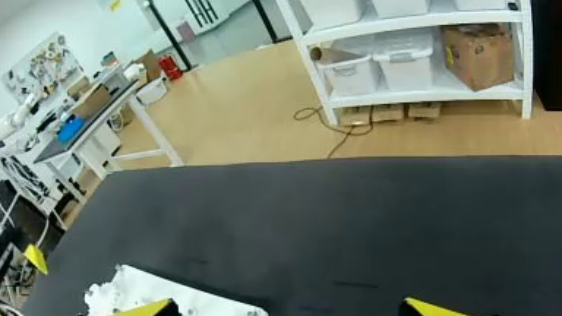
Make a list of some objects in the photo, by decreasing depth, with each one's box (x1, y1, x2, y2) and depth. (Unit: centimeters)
1. cardboard box: [136, 50, 162, 83], 339.4 cm
2. cardboard box: [372, 104, 404, 123], 156.2 cm
3. cardboard box: [73, 85, 111, 118], 155.8 cm
4. white plastic bin: [316, 40, 381, 97], 147.3 cm
5. cardboard box: [407, 102, 441, 120], 145.6 cm
6. white storage shelf: [329, 67, 524, 108], 133.3 cm
7. white plastic bin: [372, 31, 433, 92], 130.4 cm
8. cardboard box: [442, 23, 514, 91], 108.7 cm

